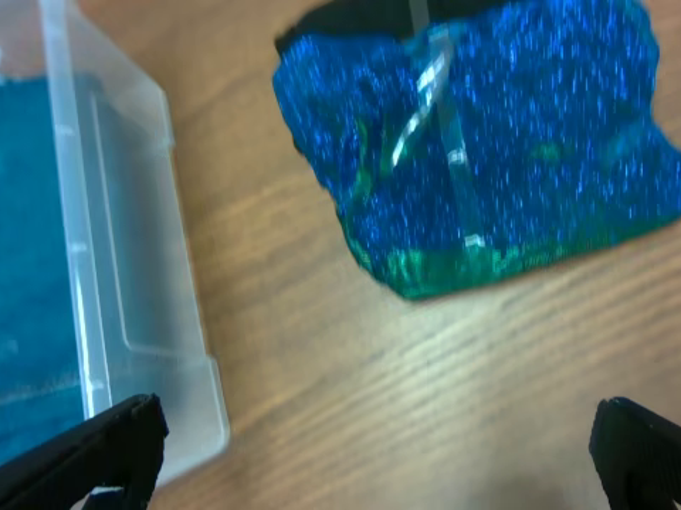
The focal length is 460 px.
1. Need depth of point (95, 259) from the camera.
0.281 m
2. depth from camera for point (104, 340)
0.267 m
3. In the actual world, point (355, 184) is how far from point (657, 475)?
0.240 m
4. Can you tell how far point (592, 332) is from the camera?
0.290 m
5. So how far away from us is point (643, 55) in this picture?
0.256 m
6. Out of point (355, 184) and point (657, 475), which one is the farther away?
point (355, 184)
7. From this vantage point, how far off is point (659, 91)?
0.304 m
